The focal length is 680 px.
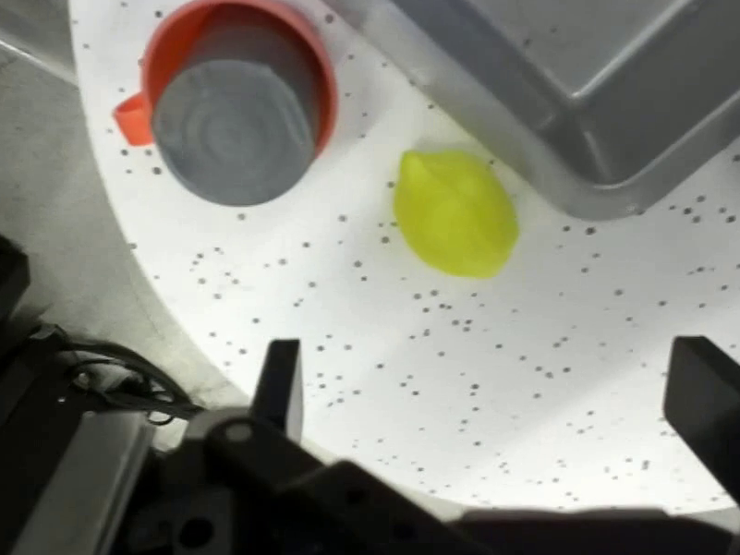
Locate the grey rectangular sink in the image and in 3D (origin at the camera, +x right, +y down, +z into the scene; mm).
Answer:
(448, 58), at (26, -72, 223)

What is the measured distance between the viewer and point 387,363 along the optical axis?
0.303 m

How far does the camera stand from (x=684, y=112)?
0.796 feet

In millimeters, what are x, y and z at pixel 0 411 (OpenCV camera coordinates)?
(-488, 177, 897)

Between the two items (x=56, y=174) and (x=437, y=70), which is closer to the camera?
(x=437, y=70)

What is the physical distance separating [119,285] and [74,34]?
81.8cm

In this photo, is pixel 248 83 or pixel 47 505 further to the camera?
pixel 248 83

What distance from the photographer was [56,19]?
80.0 cm

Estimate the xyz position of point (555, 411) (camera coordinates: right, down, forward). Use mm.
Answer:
(86, 62, 313)

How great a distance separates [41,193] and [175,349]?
30.0cm

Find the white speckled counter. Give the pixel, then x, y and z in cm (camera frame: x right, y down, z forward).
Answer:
[484, 414], at (5.4, 6.4, 31.6)

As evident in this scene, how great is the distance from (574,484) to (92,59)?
0.286 metres

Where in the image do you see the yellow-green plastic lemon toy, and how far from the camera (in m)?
(456, 215), 0.224 m

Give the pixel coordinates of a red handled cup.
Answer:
(179, 51)

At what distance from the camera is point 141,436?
0.111 meters

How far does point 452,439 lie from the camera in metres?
0.326

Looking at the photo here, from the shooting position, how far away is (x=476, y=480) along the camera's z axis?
1.114ft

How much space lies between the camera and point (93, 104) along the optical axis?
249mm

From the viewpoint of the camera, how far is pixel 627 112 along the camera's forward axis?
269mm

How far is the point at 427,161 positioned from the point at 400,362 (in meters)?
0.109

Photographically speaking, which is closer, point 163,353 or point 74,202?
point 74,202
